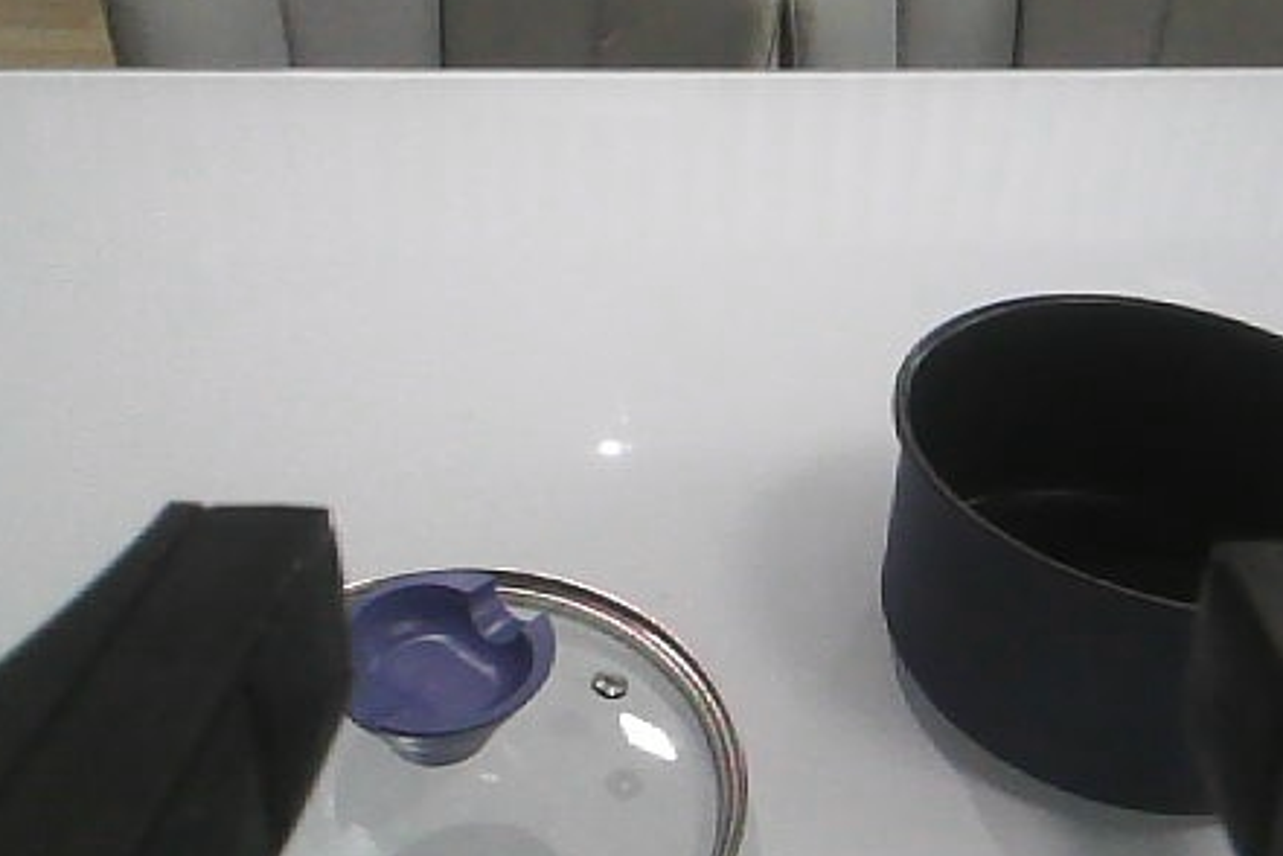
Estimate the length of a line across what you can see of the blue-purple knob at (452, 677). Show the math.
True size ≈ 5.4 cm
Edges: (452, 572), (452, 761)
Size in the image = 761 - 572 = 189 px
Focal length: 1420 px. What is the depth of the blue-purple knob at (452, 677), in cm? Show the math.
Depth = focal length * true size / size in the image = 1420 * 5.4 / 189 = 40.6 cm
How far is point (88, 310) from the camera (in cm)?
62.2
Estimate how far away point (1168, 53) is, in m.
1.250
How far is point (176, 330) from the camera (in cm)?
61.4
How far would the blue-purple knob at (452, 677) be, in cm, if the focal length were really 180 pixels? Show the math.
Depth = focal length * true size / size in the image = 180 * 5.4 / 189 = 5.1 cm
